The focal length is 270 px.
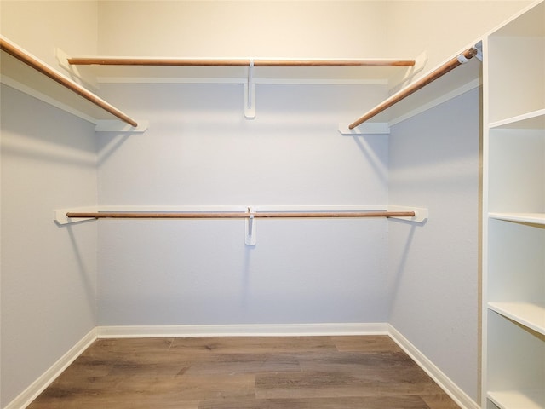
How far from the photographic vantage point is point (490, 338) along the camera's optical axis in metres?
0.86

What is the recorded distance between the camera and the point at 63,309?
143cm

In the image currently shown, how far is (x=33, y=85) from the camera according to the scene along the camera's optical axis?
1178mm

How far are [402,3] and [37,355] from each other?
8.97 ft

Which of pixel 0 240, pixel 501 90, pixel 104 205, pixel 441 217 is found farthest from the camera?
pixel 104 205

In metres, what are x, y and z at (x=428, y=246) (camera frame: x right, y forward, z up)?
(0.83, 1.42, -0.22)

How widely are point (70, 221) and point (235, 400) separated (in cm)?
126

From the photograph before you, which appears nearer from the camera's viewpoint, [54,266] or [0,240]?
[0,240]

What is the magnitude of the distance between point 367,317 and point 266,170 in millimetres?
1205

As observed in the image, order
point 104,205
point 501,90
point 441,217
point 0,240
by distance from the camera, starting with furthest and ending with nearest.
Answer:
point 104,205 > point 441,217 > point 0,240 > point 501,90

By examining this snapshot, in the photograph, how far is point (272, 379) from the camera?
1.35 meters

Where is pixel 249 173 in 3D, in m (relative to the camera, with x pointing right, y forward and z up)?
(-0.15, 1.77, 0.21)

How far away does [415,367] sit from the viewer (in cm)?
146

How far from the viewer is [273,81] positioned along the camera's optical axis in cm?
174

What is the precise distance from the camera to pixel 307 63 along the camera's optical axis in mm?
1393

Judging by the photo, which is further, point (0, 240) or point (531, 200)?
point (0, 240)

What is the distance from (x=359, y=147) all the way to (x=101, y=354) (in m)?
2.04

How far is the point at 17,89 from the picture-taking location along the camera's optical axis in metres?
1.15

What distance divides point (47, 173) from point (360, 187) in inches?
69.8

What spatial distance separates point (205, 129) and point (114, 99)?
2.01 feet

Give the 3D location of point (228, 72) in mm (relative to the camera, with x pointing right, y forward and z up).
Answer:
(-261, 1595, 784)

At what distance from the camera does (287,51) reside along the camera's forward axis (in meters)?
1.77

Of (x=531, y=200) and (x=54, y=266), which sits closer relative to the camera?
(x=531, y=200)
